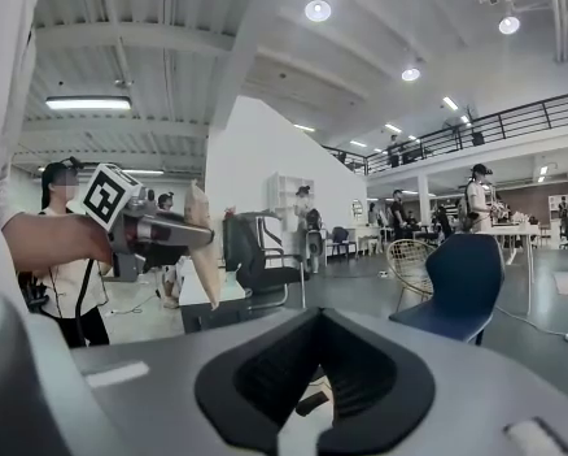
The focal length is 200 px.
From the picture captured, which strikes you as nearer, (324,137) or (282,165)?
(282,165)

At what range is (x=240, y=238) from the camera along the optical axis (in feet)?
8.057

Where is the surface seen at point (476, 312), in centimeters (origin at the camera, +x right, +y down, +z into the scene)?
(91.4, 44.9, 63.8)

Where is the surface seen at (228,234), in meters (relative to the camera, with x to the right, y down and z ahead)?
(-0.719, 0.087, 2.571)

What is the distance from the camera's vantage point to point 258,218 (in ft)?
8.275

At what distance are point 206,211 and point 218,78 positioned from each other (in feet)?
7.679

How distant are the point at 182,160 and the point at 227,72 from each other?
355.0cm

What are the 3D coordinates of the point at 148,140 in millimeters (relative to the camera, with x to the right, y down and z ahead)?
(-2890, -1716, 3585)

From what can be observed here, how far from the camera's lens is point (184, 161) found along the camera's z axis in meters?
4.567

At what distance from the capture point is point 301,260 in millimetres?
1718

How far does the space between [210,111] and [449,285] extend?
3.464 metres

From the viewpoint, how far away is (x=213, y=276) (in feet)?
1.011

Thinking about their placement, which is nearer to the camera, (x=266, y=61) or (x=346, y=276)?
(x=346, y=276)

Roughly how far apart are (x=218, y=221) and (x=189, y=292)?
171.5cm

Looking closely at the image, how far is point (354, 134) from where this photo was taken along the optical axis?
6.825m

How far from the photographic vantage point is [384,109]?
5.769 m

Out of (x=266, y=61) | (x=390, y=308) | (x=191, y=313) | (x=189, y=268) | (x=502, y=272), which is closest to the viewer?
(x=502, y=272)

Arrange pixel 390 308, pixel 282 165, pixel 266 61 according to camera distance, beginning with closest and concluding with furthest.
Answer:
pixel 390 308, pixel 282 165, pixel 266 61

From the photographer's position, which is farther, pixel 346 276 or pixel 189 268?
pixel 346 276

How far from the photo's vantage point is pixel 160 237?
0.266 m

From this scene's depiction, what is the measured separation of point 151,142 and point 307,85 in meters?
5.268

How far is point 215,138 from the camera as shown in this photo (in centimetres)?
282.5

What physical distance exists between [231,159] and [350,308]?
8.777 ft
